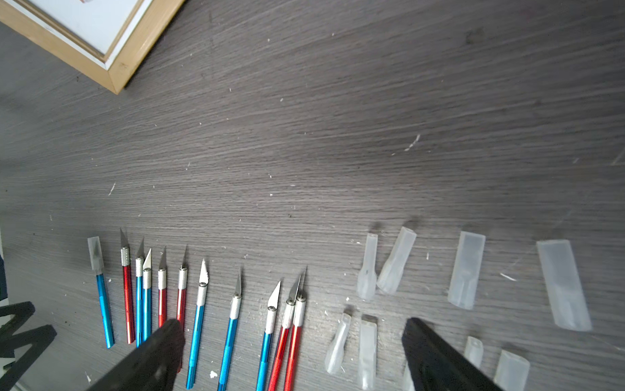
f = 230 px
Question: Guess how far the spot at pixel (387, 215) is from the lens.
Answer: 0.160 metres

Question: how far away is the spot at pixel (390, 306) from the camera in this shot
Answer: 0.163 metres

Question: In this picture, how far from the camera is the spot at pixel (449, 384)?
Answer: 0.071 metres

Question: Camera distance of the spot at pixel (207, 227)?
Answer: 0.225 metres

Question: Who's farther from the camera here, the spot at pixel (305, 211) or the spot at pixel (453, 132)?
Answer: The spot at pixel (305, 211)

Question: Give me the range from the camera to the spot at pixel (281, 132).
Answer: 0.186 metres

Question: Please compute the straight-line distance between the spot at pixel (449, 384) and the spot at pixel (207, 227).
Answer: 0.215 metres

